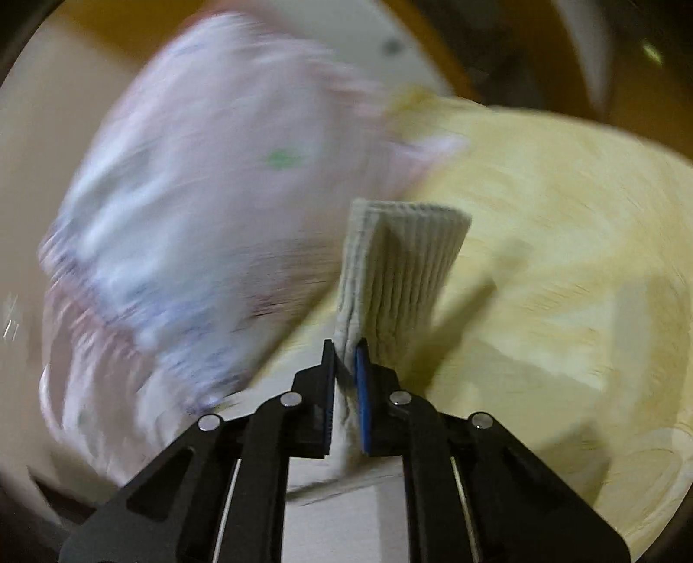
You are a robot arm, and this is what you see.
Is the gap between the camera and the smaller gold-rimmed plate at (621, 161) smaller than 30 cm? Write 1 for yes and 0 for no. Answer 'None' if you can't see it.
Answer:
None
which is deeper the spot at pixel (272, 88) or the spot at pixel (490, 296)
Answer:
The spot at pixel (272, 88).
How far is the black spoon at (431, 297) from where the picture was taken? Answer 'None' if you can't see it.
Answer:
None
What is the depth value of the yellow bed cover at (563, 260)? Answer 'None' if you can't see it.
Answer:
12.9 cm.
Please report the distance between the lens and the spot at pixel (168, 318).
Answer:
23.5 cm.
